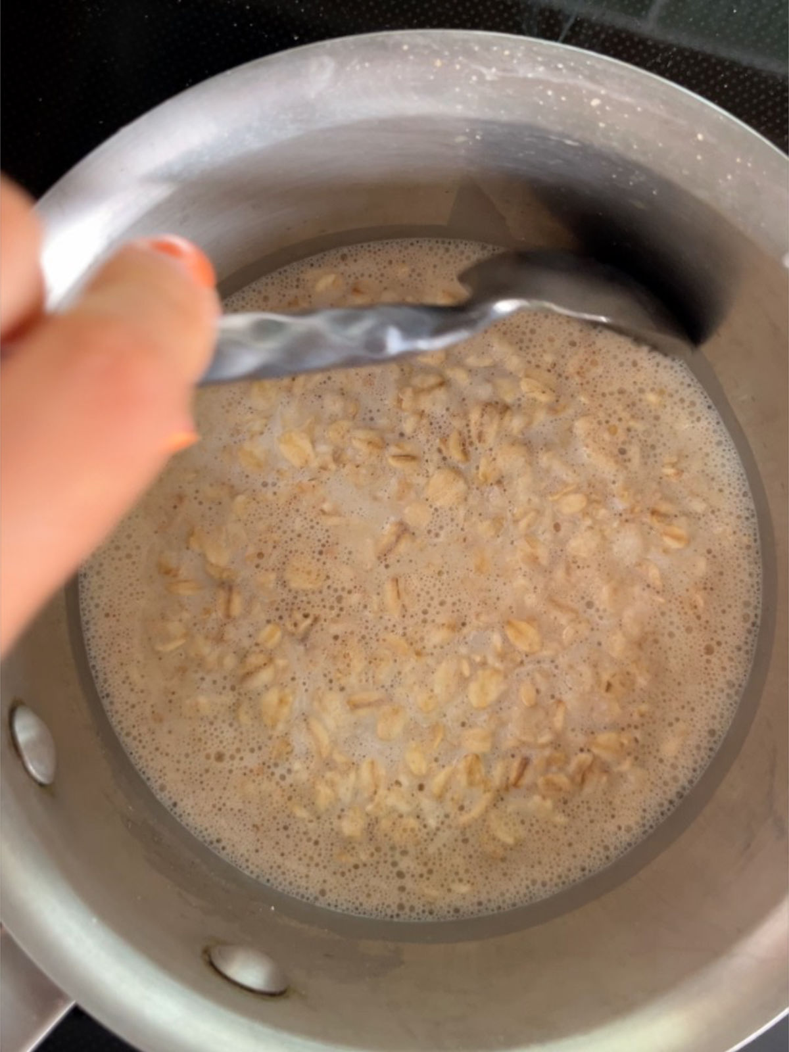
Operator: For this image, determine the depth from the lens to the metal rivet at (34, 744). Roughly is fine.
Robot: It's about 12 in away.
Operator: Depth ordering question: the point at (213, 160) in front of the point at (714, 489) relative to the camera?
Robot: yes
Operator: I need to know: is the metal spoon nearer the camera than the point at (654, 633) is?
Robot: yes
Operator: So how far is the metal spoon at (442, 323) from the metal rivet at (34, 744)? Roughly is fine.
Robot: 5 in or so.
